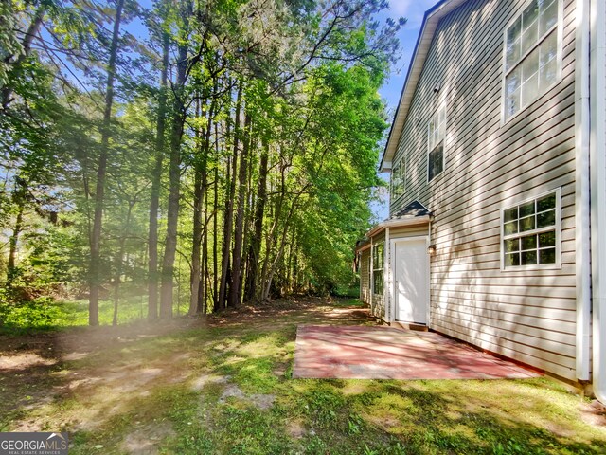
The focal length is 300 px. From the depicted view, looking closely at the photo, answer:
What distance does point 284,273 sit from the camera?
1750 cm

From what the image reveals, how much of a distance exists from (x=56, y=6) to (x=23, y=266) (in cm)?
592

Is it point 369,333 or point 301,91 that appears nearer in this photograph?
point 369,333

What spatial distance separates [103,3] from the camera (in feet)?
19.6

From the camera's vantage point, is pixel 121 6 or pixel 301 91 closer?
pixel 121 6

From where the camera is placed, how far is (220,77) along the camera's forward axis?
8.59 meters

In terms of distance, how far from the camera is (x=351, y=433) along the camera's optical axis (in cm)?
244

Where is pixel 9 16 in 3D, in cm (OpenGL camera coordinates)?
(-354, 254, -360)

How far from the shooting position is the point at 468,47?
6.00 m

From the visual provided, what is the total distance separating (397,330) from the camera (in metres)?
6.71

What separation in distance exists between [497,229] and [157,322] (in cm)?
729

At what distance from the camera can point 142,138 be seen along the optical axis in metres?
6.62

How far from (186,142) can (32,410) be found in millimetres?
7243

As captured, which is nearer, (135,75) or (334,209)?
(135,75)

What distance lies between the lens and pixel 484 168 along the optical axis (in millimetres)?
5082

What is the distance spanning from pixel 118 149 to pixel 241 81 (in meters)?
4.01

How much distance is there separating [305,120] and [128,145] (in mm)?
6255

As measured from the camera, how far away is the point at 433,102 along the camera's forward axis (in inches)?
300

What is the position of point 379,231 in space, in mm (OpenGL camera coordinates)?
(2141, -120, -8383)

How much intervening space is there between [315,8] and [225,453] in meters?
9.01

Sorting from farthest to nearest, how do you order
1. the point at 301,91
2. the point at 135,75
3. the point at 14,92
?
the point at 301,91, the point at 135,75, the point at 14,92

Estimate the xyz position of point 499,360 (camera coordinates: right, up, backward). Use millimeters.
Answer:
(2878, -1949, -4371)

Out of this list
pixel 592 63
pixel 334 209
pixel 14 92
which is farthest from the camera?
pixel 334 209
